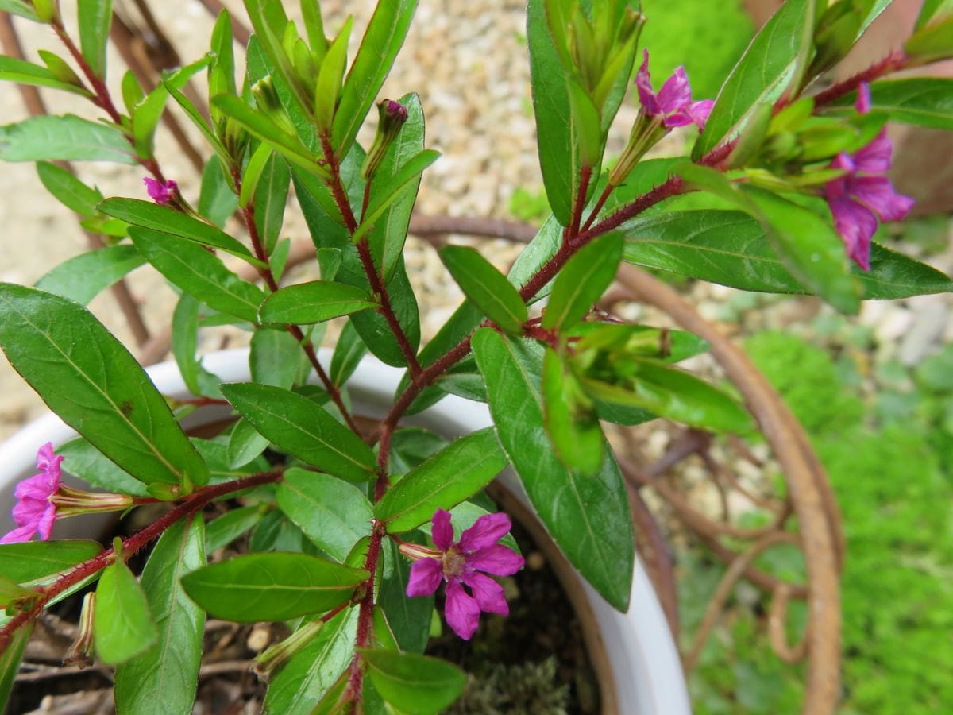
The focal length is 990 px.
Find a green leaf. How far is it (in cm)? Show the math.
Location: (553, 478)
Opposite edges: (478, 330), (627, 606)
Size in pixels = √((627 − 478)² + (606 − 330)²) = 314 px
True size ≈ 4.9 cm
Depth = focal length × true size ÷ size in pixels = 990 × 4.9 ÷ 314 = 15.4 cm
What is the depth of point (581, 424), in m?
0.140
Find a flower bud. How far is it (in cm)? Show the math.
Location: (383, 135)
Opposite edges: (366, 179), (397, 102)
Size in pixels = √((397 − 366)² + (179 − 102)²) = 83 px
True size ≈ 1.3 cm
Depth = focal length × true size ÷ size in pixels = 990 × 1.3 ÷ 83 = 15.5 cm
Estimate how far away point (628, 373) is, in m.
0.142
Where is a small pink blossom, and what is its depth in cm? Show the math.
Location: (864, 191)
Opposite edges: (861, 267), (868, 87)
Size in pixels = √((868 − 861)² + (267 − 87)²) = 180 px
True size ≈ 2.5 cm
Depth = focal length × true size ÷ size in pixels = 990 × 2.5 ÷ 180 = 13.8 cm
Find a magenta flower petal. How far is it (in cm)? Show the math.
Location: (854, 229)
Opposite edges: (843, 199), (868, 270)
Size in pixels = √((868 − 843)² + (270 − 199)²) = 75 px
True size ≈ 1.1 cm
Depth = focal length × true size ÷ size in pixels = 990 × 1.1 ÷ 75 = 14.5 cm
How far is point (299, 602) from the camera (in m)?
0.154
